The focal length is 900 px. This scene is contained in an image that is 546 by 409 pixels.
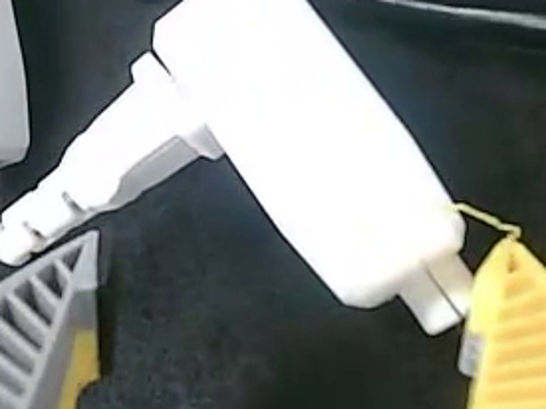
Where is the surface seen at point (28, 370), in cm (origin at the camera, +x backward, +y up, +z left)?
(-10.0, -1.8, 2.7)

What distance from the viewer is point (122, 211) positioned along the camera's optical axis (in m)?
0.156

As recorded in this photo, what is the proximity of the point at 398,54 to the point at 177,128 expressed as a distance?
0.039 m

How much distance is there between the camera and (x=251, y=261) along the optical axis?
0.150 m

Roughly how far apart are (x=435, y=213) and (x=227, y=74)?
0.035 metres

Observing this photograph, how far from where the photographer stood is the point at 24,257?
0.143 metres

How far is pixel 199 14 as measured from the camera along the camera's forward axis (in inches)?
5.18

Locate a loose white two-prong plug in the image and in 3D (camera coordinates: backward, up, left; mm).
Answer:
[302,134], at (-128, 10, -4)

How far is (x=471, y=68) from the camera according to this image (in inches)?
5.70

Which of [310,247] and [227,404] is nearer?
[310,247]

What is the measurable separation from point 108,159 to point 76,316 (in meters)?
0.034

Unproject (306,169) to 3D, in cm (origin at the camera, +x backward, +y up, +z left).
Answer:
(-12.8, 0.5, -0.5)

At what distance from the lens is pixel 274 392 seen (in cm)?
14.7

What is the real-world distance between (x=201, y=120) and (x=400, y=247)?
3.4 centimetres

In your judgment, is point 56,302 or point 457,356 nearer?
point 56,302

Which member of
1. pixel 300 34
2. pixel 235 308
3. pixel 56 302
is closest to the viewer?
pixel 56 302

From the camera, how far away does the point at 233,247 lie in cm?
15.0

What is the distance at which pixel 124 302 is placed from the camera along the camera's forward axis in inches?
6.08
